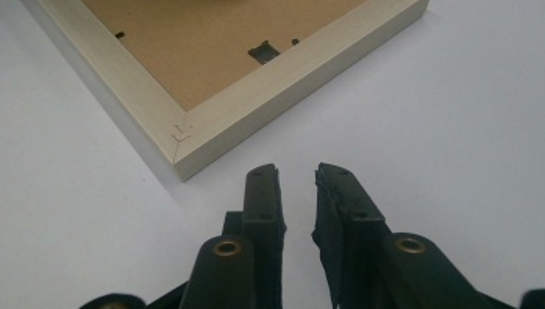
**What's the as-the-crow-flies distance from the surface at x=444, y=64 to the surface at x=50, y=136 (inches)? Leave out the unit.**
9.5

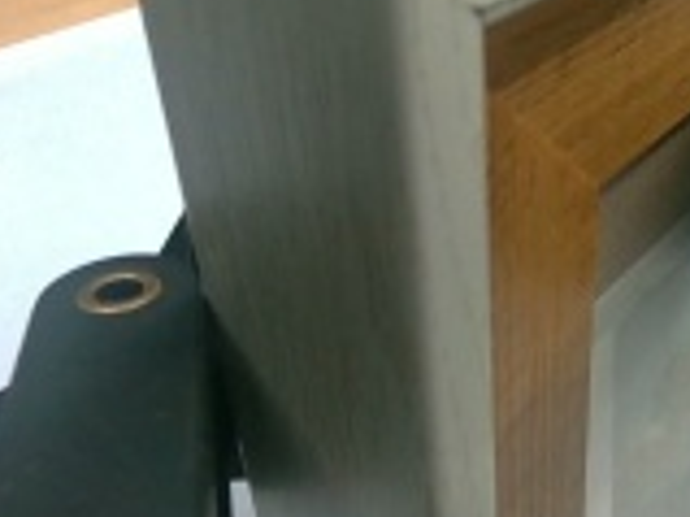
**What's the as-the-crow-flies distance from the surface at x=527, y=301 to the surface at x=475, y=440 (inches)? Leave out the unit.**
0.4

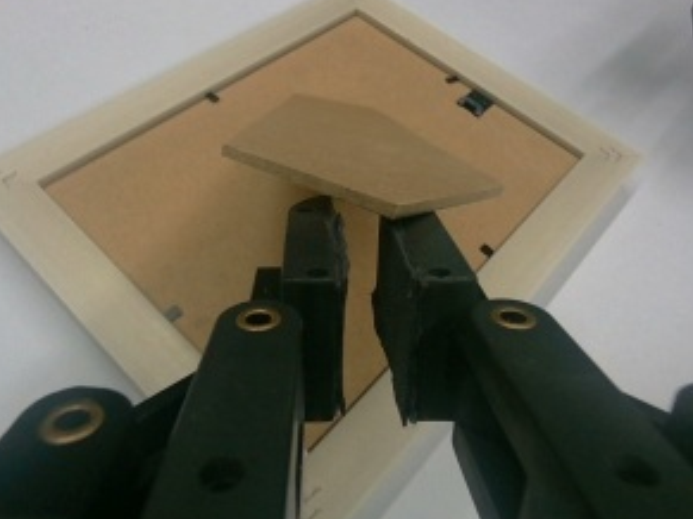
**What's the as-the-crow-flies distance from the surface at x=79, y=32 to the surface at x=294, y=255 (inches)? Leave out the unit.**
10.8

